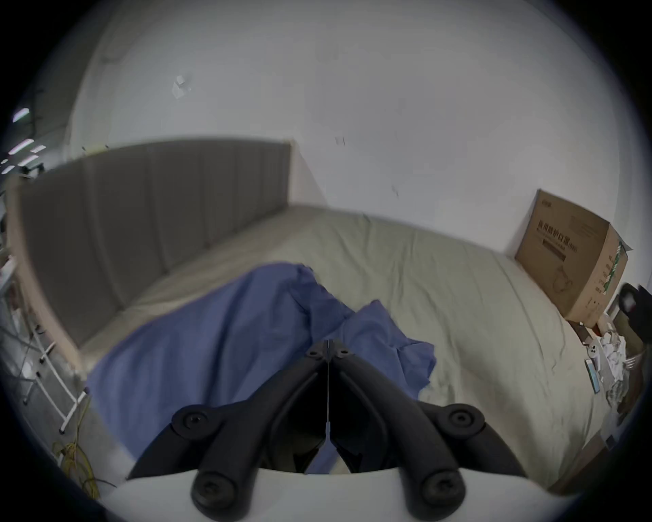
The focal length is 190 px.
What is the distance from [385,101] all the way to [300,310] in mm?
1042

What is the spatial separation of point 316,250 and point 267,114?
3.065ft

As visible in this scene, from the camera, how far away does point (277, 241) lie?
0.62m

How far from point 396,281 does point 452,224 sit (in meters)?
0.74

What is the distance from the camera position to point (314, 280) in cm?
41.0

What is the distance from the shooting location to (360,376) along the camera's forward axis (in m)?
0.07

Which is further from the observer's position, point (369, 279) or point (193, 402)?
point (369, 279)

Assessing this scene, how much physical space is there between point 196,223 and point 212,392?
445 millimetres

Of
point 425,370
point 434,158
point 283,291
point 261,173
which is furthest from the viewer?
point 434,158

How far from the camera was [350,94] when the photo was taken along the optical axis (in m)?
0.76

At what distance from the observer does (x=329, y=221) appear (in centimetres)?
83.7

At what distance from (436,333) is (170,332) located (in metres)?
0.51

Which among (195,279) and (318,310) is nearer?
(318,310)

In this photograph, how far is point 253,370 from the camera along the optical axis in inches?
9.50

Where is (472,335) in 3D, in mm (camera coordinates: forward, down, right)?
(332, 166, 327)

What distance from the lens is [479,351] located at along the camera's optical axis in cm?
29.3

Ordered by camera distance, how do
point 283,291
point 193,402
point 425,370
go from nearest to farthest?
point 193,402 < point 425,370 < point 283,291

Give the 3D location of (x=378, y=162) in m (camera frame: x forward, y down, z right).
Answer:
(0.903, -0.516, 0.270)

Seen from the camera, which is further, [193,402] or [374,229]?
[374,229]

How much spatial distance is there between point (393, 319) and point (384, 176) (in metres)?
0.81

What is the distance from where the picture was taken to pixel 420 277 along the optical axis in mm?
521

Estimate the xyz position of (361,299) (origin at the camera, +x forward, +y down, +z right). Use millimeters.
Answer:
(416, 82, 78)

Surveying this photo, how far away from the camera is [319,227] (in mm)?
764
